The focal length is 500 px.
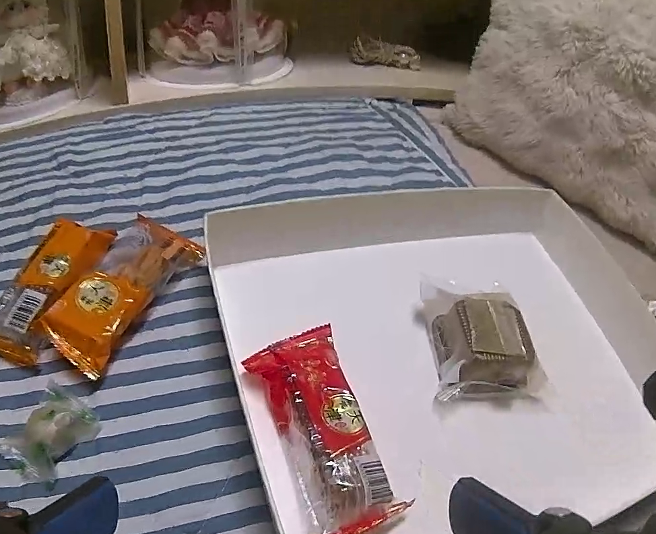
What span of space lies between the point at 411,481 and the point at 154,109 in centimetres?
47.8

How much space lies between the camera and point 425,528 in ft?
0.83

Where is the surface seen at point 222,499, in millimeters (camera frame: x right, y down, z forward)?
(-58, 127, 252)

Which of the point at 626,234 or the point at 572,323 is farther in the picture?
the point at 626,234

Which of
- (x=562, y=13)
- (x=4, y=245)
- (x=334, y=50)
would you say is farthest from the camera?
(x=334, y=50)

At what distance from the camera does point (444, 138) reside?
0.61 meters

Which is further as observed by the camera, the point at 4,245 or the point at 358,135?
the point at 358,135

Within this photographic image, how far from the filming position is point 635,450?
0.31 meters

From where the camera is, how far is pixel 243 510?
24.9 centimetres

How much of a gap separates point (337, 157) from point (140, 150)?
194mm

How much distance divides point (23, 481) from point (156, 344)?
0.414 ft

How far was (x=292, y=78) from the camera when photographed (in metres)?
0.62

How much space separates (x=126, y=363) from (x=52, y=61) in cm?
40.4

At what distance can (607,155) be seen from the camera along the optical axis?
1.642ft

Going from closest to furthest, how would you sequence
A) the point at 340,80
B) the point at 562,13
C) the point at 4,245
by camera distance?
the point at 4,245
the point at 562,13
the point at 340,80

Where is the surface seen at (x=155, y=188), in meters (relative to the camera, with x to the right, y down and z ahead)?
(-0.151, -0.074, 0.428)

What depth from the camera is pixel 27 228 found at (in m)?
0.37

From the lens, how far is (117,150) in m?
0.46

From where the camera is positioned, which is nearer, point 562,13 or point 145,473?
point 145,473

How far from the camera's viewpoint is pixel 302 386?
0.28 meters

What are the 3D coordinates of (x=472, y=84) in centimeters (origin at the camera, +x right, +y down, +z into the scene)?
(18.1, -23.4, 58.6)

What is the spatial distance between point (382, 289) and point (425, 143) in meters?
0.23

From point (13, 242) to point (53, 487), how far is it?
0.22 m
